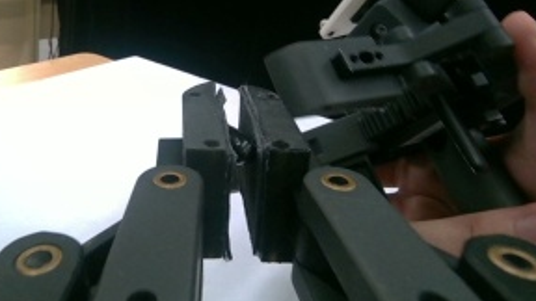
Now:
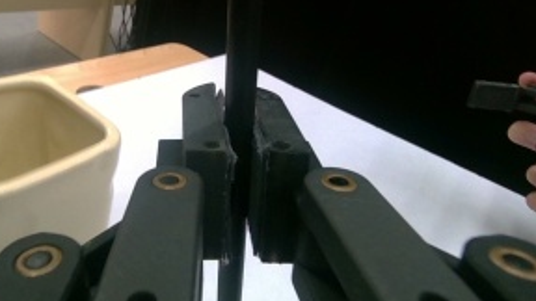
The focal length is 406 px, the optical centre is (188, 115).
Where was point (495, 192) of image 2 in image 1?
hidden
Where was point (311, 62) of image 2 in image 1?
[233, 68]
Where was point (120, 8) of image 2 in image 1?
[45, 41]
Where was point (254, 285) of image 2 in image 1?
hidden
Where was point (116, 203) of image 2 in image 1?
[2, 183]
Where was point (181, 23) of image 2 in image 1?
[106, 47]
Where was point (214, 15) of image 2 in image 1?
[137, 35]
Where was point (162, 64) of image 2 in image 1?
[70, 70]
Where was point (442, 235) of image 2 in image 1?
hidden
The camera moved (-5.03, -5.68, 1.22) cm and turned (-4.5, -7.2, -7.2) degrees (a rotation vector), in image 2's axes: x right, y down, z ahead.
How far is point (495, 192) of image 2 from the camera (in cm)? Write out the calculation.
Match in image 1: hidden, so can't triangulate
Estimated depth: about 44.0 cm
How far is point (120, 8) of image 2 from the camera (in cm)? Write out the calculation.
Match in image 1: (45, 41)
Lens distortion: small
Corrected for the turn = (45, 41) rotated by (4.5, 7.2, 7.2) degrees = (110, -3)
Shift in y = -3 - 8 = -11 px
Pixels from centre = -3 - 115 = -118 px
Depth = (focal length * move down - pixels from centre * move ahead) / shift = (406 * (-5.68) - (-118) * 1.22) / (-11) = (-2306.08 - (-143.96)) / (-11) = -2162.12 / (-11) = 196.6 cm
